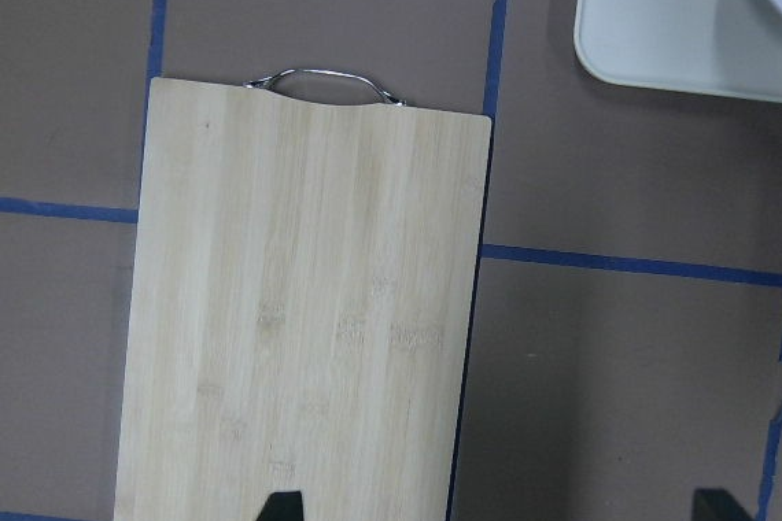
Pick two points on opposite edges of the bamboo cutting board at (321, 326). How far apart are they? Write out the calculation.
Real size ≈ 24.0 cm
Endpoints: (132, 305), (464, 342)
Size in pixels = √((464 − 132)² + (342 − 305)²) = 334 px
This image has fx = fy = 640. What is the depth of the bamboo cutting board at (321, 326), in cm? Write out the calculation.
Depth = focal length × real size / size in pixels = 640 × 24.0 / 334 = 46.0 cm
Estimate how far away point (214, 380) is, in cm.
46.1
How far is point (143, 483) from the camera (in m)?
0.47
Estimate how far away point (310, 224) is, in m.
0.45
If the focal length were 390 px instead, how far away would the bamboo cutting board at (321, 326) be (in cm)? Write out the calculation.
Depth = focal length × real size / size in pixels = 390 × 24.0 / 334 = 28.0 cm
